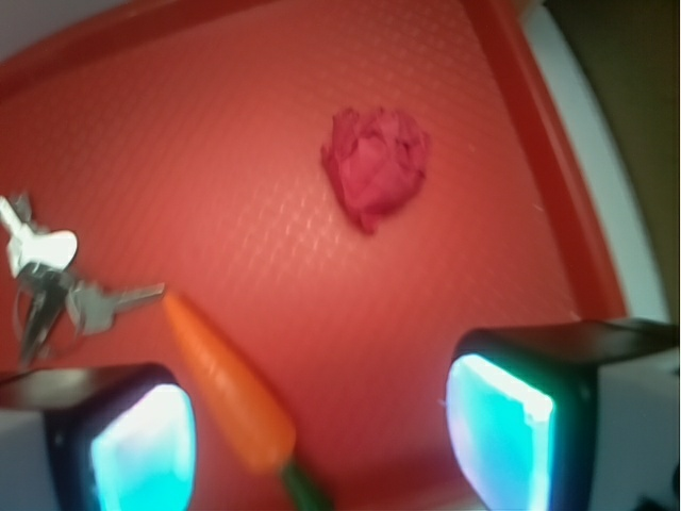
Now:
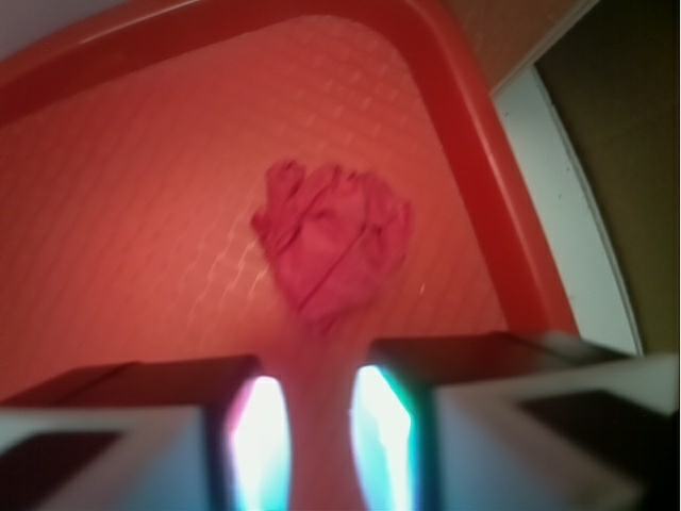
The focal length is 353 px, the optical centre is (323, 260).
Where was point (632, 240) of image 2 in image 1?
[624, 126]
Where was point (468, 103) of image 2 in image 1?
[505, 24]
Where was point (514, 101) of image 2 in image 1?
[538, 34]
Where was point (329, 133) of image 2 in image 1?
[411, 45]
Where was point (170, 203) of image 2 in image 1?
[305, 84]
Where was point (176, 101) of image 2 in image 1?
[309, 22]
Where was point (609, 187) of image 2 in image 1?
[606, 91]
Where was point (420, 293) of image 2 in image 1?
[472, 149]
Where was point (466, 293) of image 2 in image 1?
[504, 151]
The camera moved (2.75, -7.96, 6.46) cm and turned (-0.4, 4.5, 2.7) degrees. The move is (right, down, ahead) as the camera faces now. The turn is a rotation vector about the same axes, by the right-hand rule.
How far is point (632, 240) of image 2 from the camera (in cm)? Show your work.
In image 1: (624, 126)
Lens distortion: too large to triangulate
Depth by eye ≈ 13.8 cm
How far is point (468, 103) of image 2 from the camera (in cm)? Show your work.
In image 1: (505, 24)
Lens distortion: too large to triangulate
Depth by eye ≈ 12.4 cm
